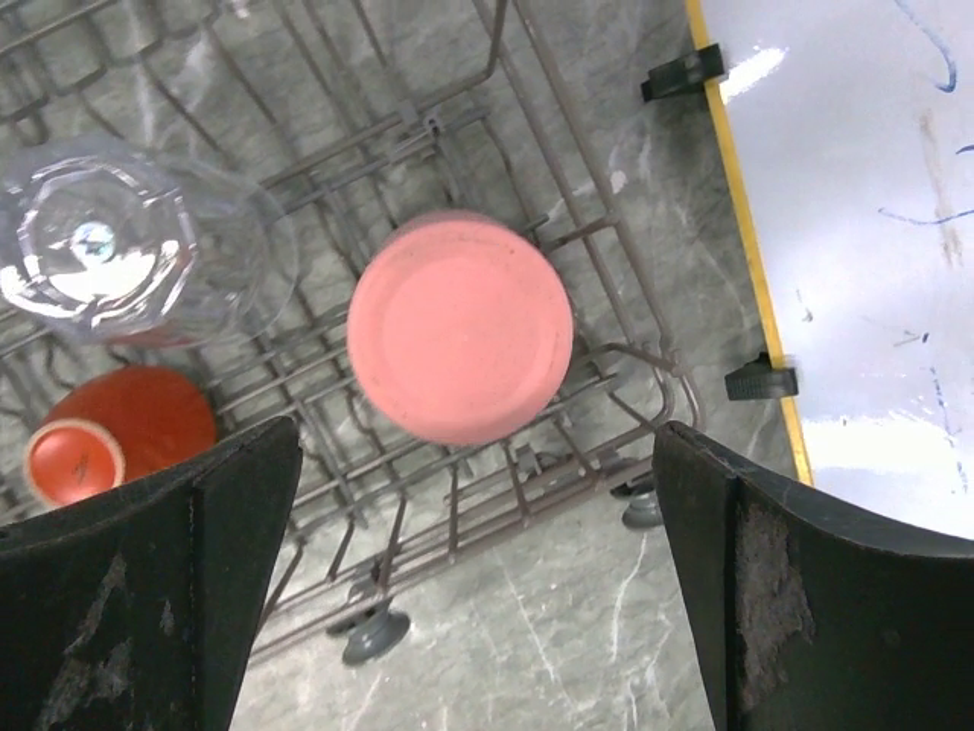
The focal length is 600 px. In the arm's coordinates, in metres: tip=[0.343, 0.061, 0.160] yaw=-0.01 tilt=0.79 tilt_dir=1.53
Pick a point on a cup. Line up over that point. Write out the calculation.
Cup: at (133, 422)
Where the gripper would land: (485, 419)
Error right in the picture: about -0.143 m
Error up in the picture: about -0.017 m
Picture right, in the arm's axes = (cos(yaw), sin(yaw)) = (cos(-0.01), sin(-0.01)) = (1.000, -0.010)
Picture up, in the arm's axes = (-sin(yaw), cos(yaw)) = (0.010, 1.000)
Move = error right * picture right + error up * picture up = -0.143 * (1.000, -0.010) + (-0.017) * (0.010, 1.000) = (-0.143, -0.016) m
New position = tip + move = (0.343, 0.061) + (-0.143, -0.016) = (0.200, 0.045) m
Length of the move = sqrt((-0.143)^2 + (-0.016)^2) = 0.144 m
Lined up before moving (within 0.02 m)? 0.144 >= 0.02, so no
